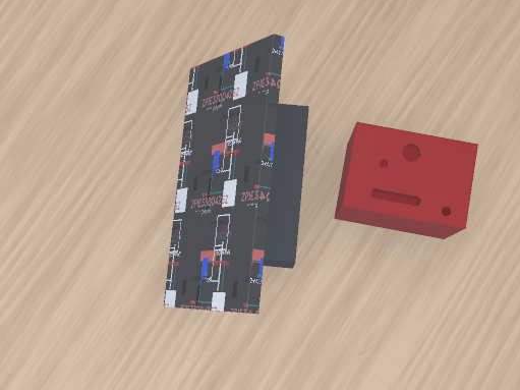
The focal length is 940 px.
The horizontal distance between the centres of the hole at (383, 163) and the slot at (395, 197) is 2.3 centimeters.
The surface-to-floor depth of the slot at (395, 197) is 1.2 centimeters.
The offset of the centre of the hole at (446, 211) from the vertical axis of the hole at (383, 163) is 5.0 centimeters.
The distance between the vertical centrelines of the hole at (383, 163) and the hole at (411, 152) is 1.9 centimeters.
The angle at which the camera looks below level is 82 deg.
